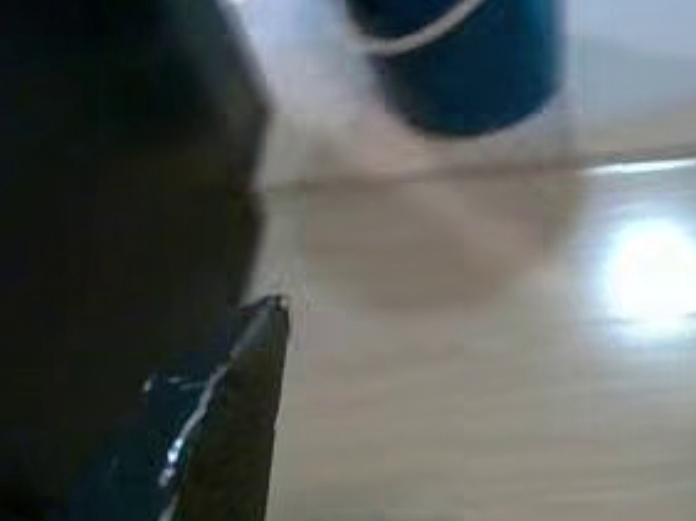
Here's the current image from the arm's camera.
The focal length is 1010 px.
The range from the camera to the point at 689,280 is 93.7 cm.
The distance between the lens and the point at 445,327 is 97.7 cm.
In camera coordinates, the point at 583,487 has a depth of 85.5 cm.
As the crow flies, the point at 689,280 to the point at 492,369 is 20.6 cm.
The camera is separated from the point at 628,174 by 103.4 cm.
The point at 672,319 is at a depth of 91.7 cm.
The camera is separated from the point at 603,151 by 106.2 cm.
